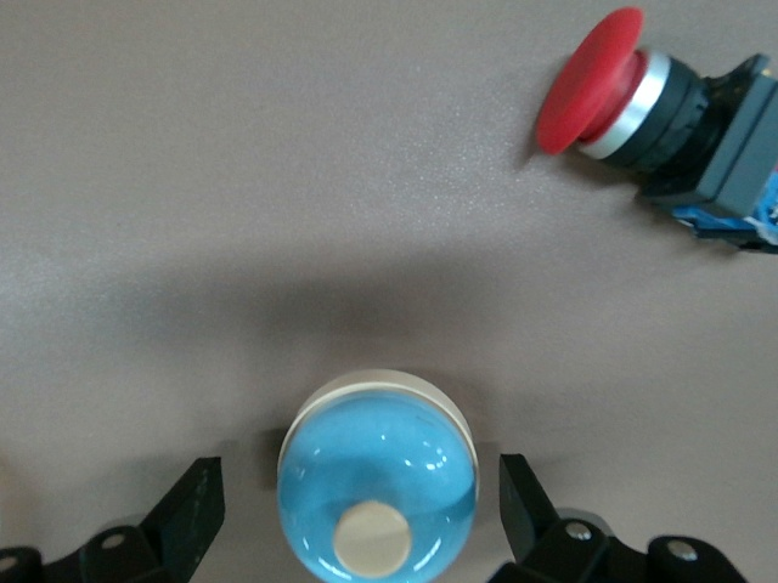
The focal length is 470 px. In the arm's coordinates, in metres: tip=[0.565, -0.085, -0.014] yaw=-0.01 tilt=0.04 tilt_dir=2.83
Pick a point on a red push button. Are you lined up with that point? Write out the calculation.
Red push button: at (607, 80)
Going straight down, the gripper lands at: (360, 464)
Error right in the picture ≈ 0.062 m
Error up in the picture ≈ 0.113 m
Picture right, in the arm's axes = (cos(yaw), sin(yaw)) = (cos(-0.01), sin(-0.01)) = (1.000, -0.010)
Picture up, in the arm's axes = (-sin(yaw), cos(yaw)) = (0.010, 1.000)
Move = error right × picture right + error up × picture up = 0.062 × (1.000, -0.010) + 0.113 × (0.010, 1.000) = (0.063, 0.112) m
Target = tip + move = (0.565, -0.085) + (0.063, 0.112) = (0.628, 0.027) m
Length of the move = √(0.063² + 0.112²) = 0.129 m
Lined up (within 0.02 m)? 0.129 ≥ 0.02, so no
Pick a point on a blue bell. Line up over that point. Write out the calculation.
Blue bell: at (376, 487)
Going straight down, the gripper lands at: (360, 464)
Error right in the picture ≈ 0.008 m
Error up in the picture ≈ 0.014 m (as if seen from straight overhead; perspective puts the point's pixel below the landing spot)
Picture right, in the arm's axes = (cos(yaw), sin(yaw)) = (cos(-0.01), sin(-0.01)) = (1.000, -0.010)
Picture up, in the arm's axes = (-sin(yaw), cos(yaw)) = (0.010, 1.000)
Move = error right × picture right + error up × picture up = 0.008 × (1.000, -0.010) + 0.014 × (0.010, 1.000) = (0.008, 0.014) m
Target = tip + move = (0.565, -0.085) + (0.008, 0.014) = (0.573, -0.071) m
Length of the move = √(0.008² + 0.014²) = 0.016 m
Lined up before moving (within 0.02 m)? 0.016 < 0.02, so yes
